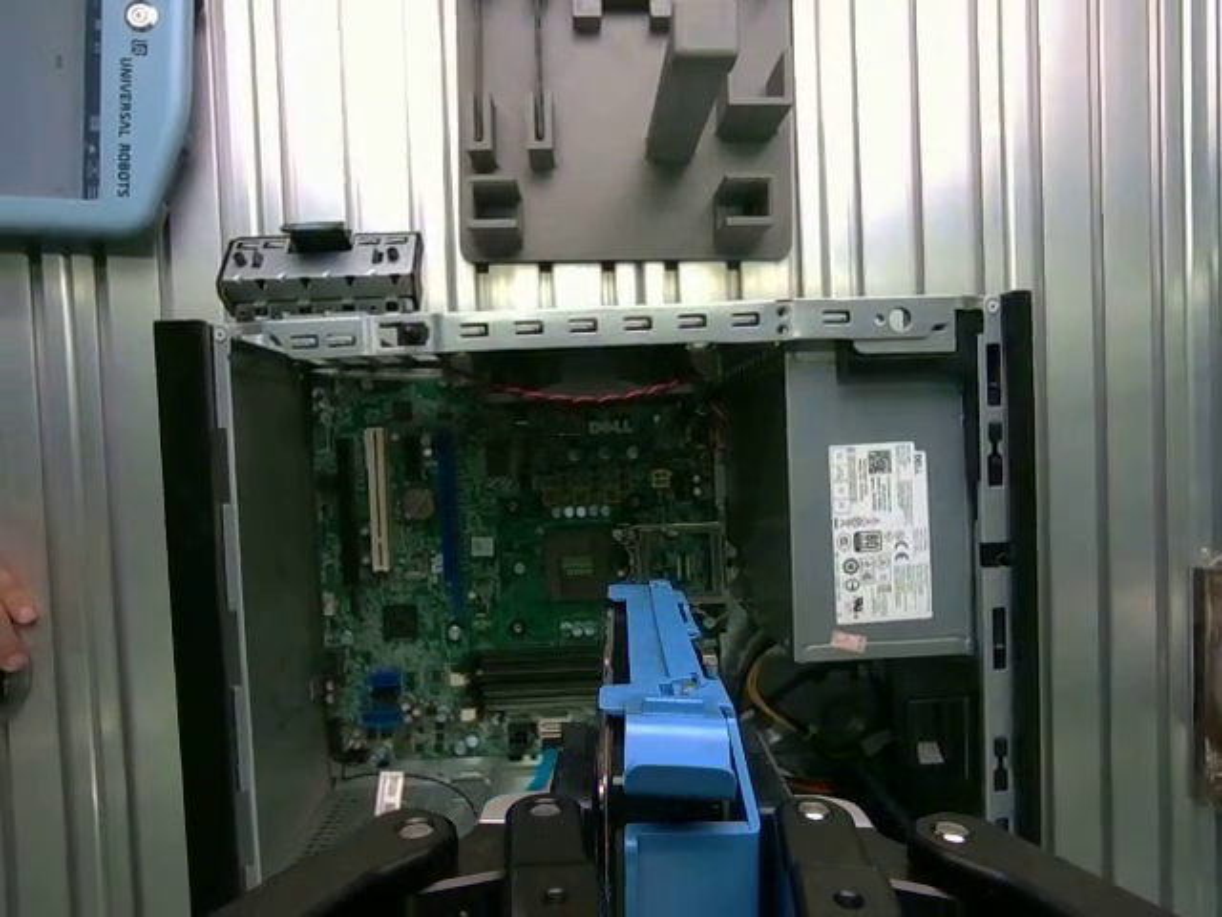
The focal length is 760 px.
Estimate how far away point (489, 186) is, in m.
0.431
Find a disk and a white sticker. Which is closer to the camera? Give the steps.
Disk: pixel (667, 700), depth: about 13.5 cm
White sticker: pixel (877, 516), depth: about 32.5 cm
Depths: 13.5 < 32.5
Closer: disk
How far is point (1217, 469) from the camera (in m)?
0.491
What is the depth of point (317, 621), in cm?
45.4
